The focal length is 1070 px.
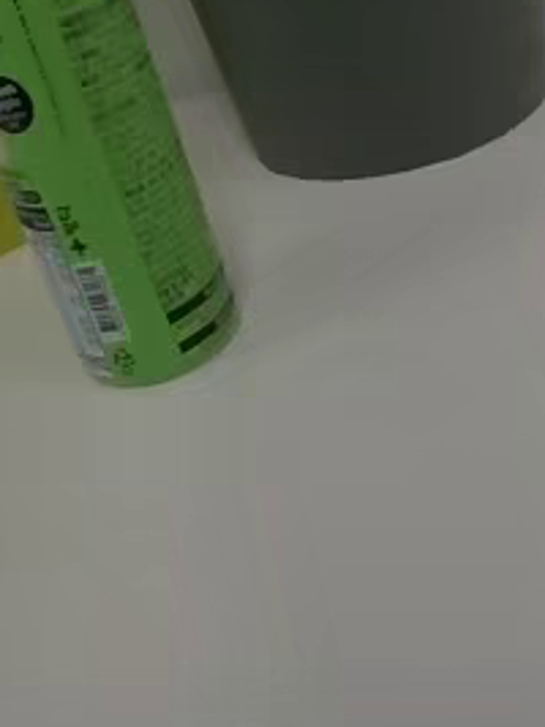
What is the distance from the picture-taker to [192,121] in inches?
24.72

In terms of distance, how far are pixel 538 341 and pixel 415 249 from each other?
9.0 cm

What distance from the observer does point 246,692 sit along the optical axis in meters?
0.271

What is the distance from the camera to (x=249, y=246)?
0.474m

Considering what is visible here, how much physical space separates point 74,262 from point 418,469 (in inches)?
5.48

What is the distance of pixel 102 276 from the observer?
0.371 m

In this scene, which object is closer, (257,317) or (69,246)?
(69,246)

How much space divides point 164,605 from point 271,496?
4.7 centimetres

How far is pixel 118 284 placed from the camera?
37.2cm

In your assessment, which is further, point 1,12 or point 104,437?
point 104,437

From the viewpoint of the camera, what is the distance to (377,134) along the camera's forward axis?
482 millimetres

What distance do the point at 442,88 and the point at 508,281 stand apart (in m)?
0.123

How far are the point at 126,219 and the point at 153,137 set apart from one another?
29 millimetres

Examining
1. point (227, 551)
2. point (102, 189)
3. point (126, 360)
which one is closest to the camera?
point (227, 551)

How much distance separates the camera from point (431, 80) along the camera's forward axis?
0.468m

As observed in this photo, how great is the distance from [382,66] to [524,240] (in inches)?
4.29

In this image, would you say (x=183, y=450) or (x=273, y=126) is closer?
(x=183, y=450)

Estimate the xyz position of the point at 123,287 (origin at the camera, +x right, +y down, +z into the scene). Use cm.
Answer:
(-5.2, -2.7, 37.3)

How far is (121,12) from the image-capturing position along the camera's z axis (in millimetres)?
341

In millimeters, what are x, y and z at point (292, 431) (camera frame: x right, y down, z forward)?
(7, 22, 353)

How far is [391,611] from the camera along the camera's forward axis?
0.917 ft

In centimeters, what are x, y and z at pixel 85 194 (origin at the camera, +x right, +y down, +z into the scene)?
(-6.2, -5.6, 35.4)

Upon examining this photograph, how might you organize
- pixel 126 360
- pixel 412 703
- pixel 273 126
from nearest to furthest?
pixel 412 703
pixel 126 360
pixel 273 126
